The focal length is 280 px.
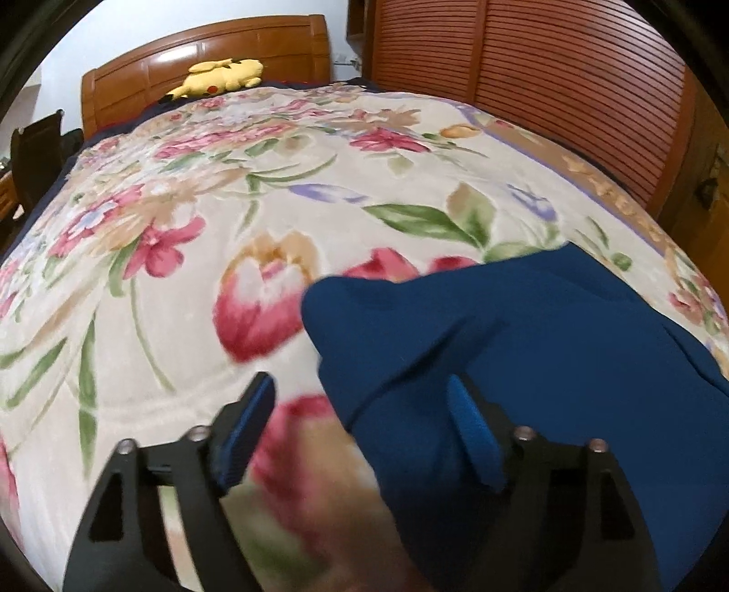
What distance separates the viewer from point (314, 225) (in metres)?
0.25

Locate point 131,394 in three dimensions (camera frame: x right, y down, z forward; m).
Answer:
(-0.146, 0.058, 0.125)

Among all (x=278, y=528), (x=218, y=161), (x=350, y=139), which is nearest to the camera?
(x=278, y=528)

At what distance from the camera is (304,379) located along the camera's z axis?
14.8 cm

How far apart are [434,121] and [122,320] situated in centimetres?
63.2

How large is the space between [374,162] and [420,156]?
0.08 meters

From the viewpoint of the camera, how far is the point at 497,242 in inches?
9.28

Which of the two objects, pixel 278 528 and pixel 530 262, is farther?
pixel 530 262

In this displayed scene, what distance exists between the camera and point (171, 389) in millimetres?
133

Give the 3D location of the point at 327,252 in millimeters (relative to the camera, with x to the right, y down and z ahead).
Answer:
(-27, -40, 220)

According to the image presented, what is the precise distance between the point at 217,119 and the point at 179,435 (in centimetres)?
103.3

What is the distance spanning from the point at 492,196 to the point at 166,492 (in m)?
0.40

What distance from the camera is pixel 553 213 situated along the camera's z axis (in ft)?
0.98

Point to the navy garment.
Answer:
[546, 347]

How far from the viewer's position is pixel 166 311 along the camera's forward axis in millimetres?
171

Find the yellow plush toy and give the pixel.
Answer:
(218, 77)

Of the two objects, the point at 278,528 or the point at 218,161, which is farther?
the point at 218,161

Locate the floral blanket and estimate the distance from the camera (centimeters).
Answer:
(182, 273), 19.7 centimeters

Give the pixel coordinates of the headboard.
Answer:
(206, 50)

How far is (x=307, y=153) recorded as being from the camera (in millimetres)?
370

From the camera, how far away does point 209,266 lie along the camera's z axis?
0.20 m
